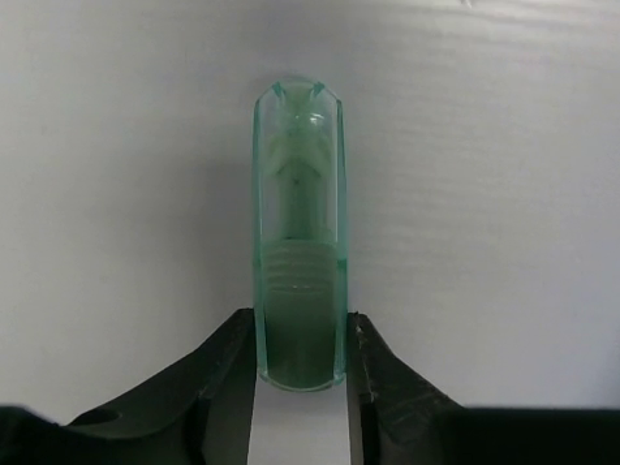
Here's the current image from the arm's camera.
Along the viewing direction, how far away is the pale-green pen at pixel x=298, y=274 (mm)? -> 135mm
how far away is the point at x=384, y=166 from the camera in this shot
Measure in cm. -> 13.7cm
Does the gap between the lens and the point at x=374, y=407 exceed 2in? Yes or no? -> yes
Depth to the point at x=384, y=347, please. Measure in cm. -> 11.3cm
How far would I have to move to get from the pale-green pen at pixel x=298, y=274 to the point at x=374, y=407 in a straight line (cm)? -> 6.0cm
